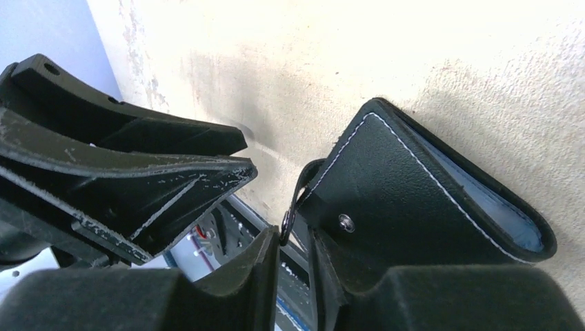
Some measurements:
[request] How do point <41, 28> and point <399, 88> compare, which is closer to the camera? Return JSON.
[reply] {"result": "point <399, 88>"}
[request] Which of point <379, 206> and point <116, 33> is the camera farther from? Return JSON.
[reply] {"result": "point <116, 33>"}
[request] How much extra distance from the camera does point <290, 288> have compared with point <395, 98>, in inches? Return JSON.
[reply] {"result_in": 6.0}
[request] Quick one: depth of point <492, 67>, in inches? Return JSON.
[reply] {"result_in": 3.5}
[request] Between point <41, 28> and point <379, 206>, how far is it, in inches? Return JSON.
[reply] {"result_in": 23.1}
